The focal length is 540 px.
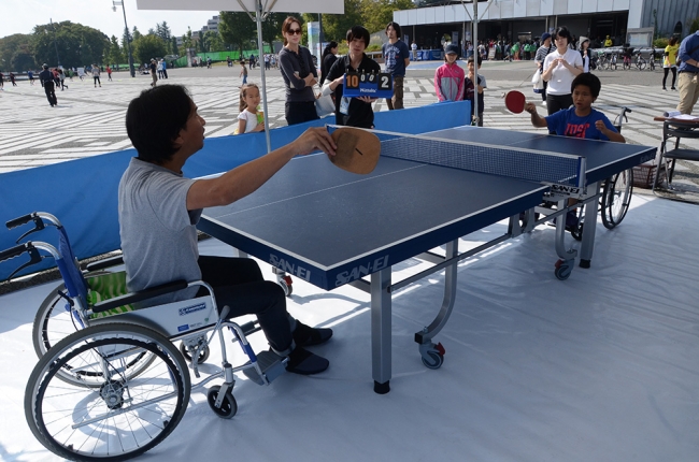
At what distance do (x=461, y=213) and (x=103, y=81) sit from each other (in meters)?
48.4

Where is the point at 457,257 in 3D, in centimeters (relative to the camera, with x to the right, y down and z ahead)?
(60, 15, 300)

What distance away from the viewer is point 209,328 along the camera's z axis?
2436 millimetres

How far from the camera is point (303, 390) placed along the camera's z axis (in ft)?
9.52

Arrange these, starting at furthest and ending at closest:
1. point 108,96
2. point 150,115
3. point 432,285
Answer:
1. point 108,96
2. point 432,285
3. point 150,115

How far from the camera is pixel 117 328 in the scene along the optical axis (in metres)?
2.18

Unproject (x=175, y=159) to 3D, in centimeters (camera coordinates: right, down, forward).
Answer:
(-75, -31, 233)

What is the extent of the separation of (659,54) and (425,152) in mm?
32339

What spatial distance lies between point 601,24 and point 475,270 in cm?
4550

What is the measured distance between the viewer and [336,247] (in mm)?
2303

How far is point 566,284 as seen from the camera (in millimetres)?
4055

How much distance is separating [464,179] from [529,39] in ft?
155

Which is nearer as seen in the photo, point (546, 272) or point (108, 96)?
point (546, 272)

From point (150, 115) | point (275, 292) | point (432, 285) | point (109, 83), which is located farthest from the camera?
point (109, 83)

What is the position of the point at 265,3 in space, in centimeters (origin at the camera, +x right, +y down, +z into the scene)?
(-83, -223, 529)

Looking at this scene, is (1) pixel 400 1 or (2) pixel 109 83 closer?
(2) pixel 109 83

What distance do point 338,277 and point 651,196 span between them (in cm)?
526

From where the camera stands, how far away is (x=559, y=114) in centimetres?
475

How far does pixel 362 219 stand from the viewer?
2666 mm

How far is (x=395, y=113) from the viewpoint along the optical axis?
7676mm

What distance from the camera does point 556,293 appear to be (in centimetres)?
391

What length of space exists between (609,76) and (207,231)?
24445 millimetres
